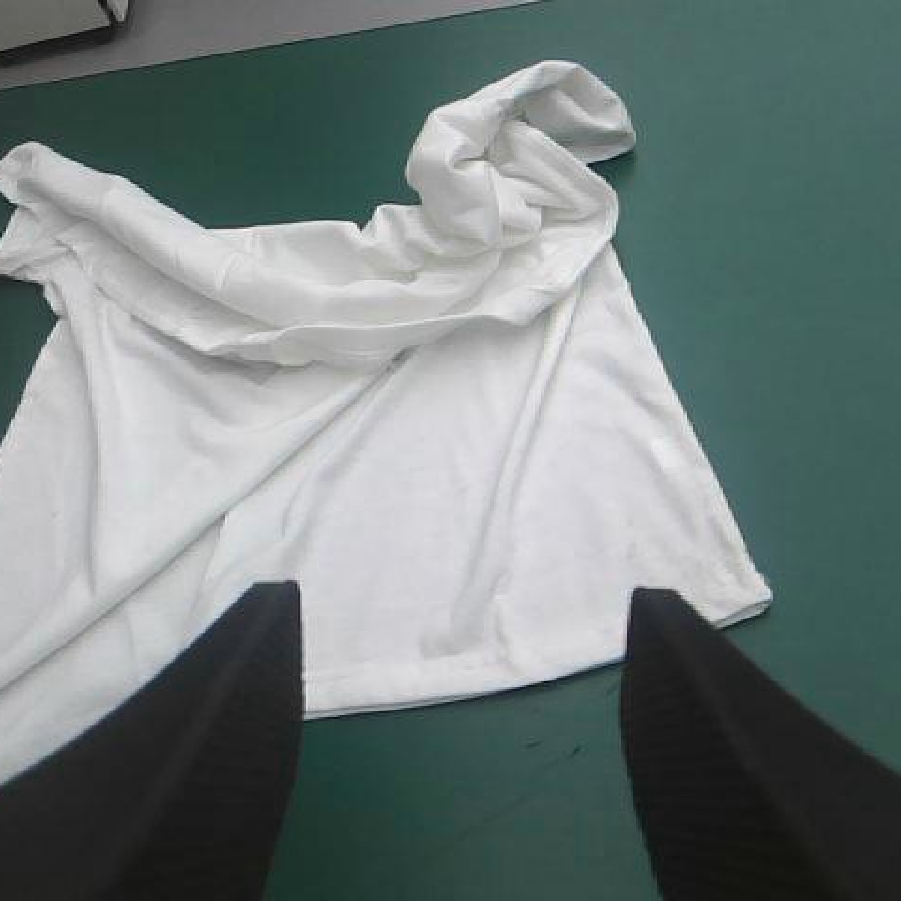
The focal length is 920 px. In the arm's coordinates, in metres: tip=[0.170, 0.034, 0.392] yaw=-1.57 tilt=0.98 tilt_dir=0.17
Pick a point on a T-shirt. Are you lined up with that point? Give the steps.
T-shirt: pixel (398, 432)
Where the gripper would land if lowered vertically: below the image
Gap right in the image ~ -0.106 m
Gap up in the image ~ 0.238 m
Image right, in the arm's axes = (cos(yaw), sin(yaw)) = (cos(-1.57), sin(-1.57)) = (0.001, -1.000)
Image up, in the arm's axes = (-sin(yaw), cos(yaw)) = (1.000, 0.001)
Move = gap right * image right + gap up * image up = -0.106 * (0.001, -1.000) + 0.238 * (1.000, 0.001) = (0.238, 0.106) m
New position = tip + move = (0.170, 0.034) + (0.238, 0.106) = (0.408, 0.140) m
Distance to move = sqrt(0.238**2 + 0.106**2) = 0.261 m
Lined up (within 0.02 m)? 0.261 >= 0.02, so no
